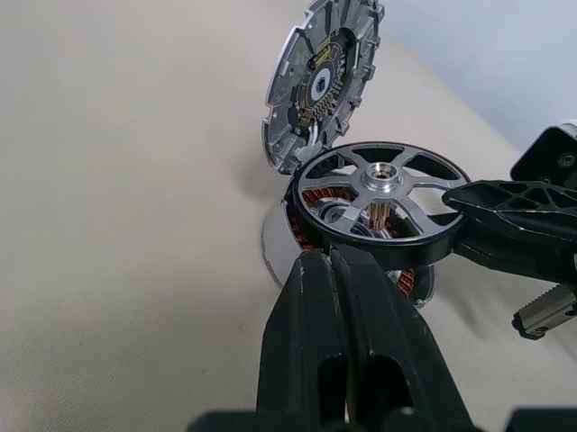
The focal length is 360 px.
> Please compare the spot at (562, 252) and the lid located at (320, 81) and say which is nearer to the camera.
The spot at (562, 252).
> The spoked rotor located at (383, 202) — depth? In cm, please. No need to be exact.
15 cm.
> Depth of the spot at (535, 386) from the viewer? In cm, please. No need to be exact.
22 cm.
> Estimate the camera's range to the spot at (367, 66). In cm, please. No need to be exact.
19 cm.
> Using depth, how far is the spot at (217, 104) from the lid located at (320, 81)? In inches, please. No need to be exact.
4 in.
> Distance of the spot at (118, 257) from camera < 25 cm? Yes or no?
Yes.
